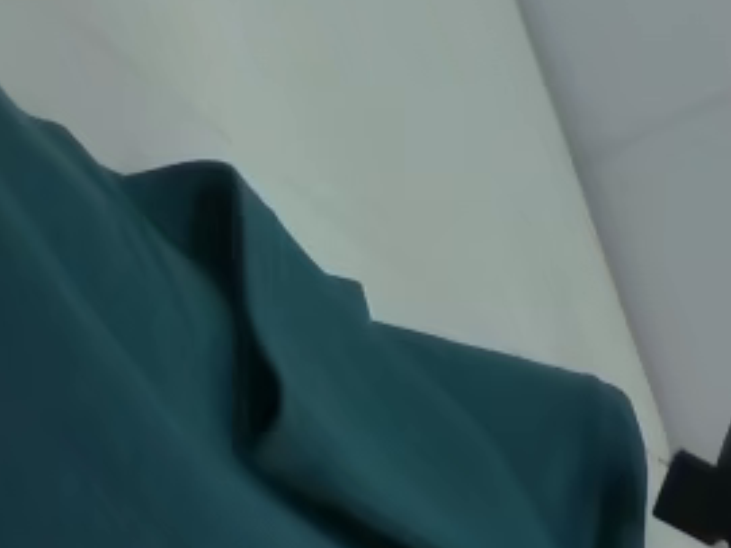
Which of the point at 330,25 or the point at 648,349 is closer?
the point at 330,25

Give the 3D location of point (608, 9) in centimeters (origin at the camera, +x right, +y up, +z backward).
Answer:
(14.5, 15.9, -100.3)

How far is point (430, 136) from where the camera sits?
2.394 feet

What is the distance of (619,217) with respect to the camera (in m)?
0.964

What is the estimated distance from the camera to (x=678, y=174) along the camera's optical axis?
3.124 feet

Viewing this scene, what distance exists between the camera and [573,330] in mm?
818

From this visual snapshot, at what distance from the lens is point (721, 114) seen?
0.948 metres

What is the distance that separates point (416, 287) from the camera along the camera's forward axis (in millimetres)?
624

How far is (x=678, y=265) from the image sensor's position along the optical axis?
0.937 m

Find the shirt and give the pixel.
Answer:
(74, 487)

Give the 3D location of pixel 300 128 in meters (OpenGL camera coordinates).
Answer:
(-0.023, 0.051, -0.578)

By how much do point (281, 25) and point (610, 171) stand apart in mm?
407

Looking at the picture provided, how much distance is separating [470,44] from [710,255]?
0.182m

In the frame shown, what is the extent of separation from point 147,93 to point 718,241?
52.5 cm

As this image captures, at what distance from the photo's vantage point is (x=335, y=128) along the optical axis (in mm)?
615

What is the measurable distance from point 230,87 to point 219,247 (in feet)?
0.444
